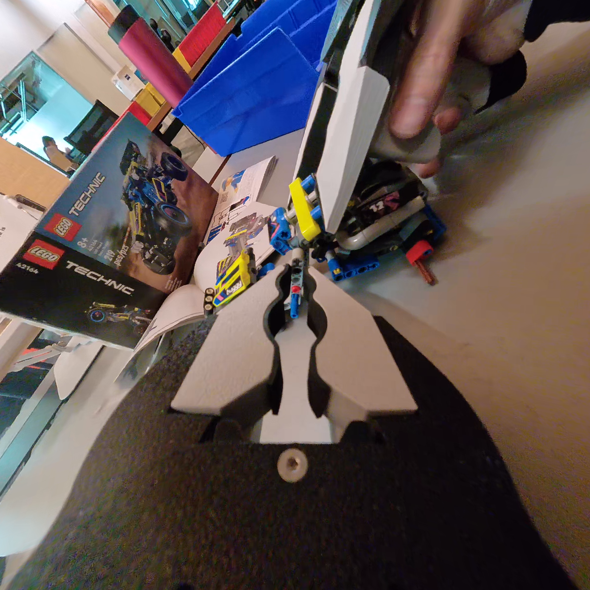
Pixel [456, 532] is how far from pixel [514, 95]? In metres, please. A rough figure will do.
approximately 0.26m
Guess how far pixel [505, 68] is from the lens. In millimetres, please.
approximately 146mm
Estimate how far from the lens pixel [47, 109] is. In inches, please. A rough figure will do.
approximately 182in
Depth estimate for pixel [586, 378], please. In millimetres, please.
approximately 97mm
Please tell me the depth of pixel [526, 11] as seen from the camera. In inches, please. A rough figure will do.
approximately 5in
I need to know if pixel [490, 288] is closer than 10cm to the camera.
nope
